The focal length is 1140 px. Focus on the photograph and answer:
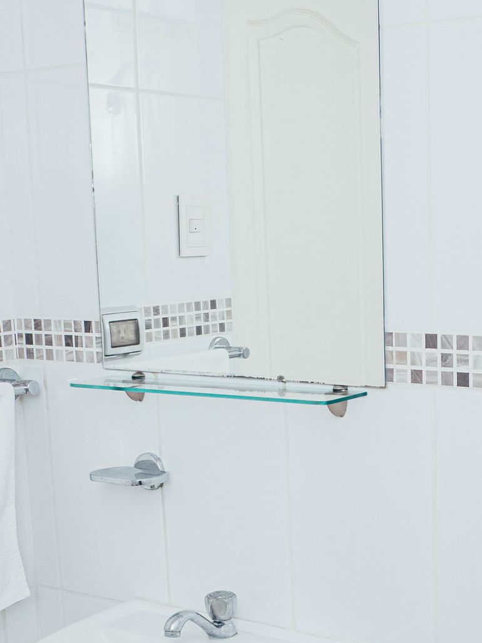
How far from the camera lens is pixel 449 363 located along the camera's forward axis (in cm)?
163

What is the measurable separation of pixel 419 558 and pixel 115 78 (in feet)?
3.08

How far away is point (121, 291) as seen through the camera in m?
2.01

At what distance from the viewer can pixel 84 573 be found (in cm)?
215

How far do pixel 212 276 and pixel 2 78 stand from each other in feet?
1.95

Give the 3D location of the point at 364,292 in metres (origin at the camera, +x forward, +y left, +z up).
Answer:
(1.69, -0.18, 0.04)

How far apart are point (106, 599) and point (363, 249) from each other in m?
0.87

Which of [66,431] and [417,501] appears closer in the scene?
[417,501]

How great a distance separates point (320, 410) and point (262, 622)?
1.31 feet

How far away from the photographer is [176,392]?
72.2 inches

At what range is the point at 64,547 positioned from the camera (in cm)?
218

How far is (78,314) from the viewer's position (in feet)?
6.84

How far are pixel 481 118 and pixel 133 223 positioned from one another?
661 mm

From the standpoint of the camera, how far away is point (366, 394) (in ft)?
5.62

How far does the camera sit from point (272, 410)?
1.83 meters

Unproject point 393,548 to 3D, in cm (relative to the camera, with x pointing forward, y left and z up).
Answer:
(171, -23, -35)

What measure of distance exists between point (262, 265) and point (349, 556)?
0.48 meters

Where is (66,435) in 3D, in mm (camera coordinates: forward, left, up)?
(2136, 318, -214)

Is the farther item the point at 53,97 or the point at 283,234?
the point at 53,97

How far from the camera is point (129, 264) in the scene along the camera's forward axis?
6.53ft
